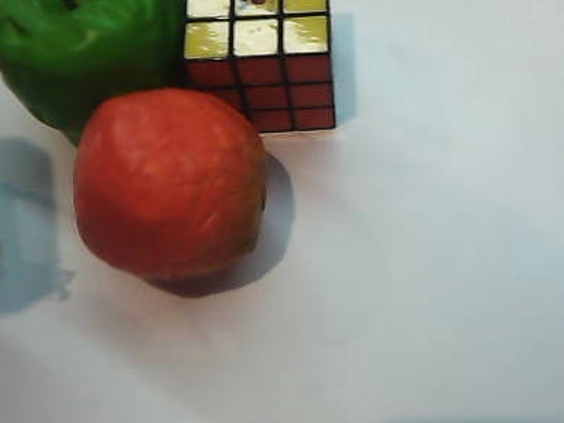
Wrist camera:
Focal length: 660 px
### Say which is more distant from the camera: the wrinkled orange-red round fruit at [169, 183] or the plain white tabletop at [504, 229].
The plain white tabletop

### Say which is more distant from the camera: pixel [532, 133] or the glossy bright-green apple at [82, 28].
Pixel [532, 133]

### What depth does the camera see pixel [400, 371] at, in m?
0.256 m

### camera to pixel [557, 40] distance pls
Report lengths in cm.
30.4 cm

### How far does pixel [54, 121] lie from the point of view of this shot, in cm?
27.3 cm

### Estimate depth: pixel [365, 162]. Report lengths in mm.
291 mm

